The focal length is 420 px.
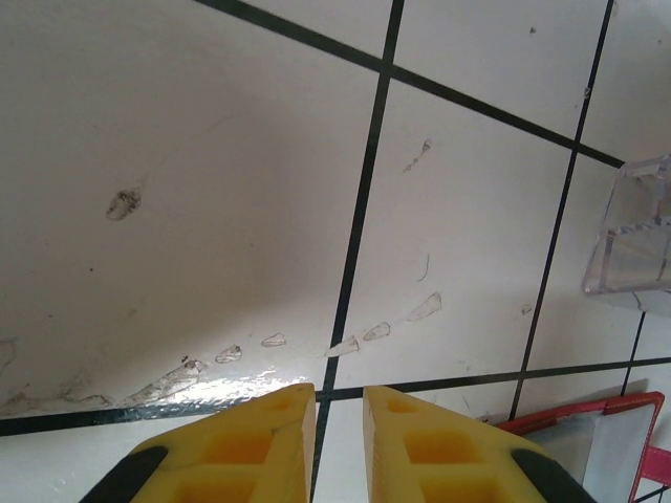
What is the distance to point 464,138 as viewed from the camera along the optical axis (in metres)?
0.139

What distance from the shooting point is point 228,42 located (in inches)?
3.79

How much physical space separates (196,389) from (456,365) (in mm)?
97

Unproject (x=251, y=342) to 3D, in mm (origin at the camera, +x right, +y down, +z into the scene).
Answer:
(-23, 24, 114)

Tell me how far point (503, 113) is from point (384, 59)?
0.176 feet

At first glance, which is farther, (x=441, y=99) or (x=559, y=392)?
(x=559, y=392)

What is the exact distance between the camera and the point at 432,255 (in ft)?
0.463

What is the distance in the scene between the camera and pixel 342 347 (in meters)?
0.129

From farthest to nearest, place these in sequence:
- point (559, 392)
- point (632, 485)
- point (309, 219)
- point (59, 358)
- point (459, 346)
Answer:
point (632, 485) > point (559, 392) > point (459, 346) > point (309, 219) > point (59, 358)

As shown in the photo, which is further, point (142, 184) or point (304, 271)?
point (304, 271)

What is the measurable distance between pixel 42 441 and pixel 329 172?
9.5 cm

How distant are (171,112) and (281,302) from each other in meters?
0.055

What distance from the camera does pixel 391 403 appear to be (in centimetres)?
8.0

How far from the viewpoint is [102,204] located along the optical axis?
0.090m

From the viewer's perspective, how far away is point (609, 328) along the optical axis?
0.213m

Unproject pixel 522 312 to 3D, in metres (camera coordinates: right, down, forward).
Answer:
(0.079, 0.025, 0.173)

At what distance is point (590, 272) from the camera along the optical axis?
0.190 m
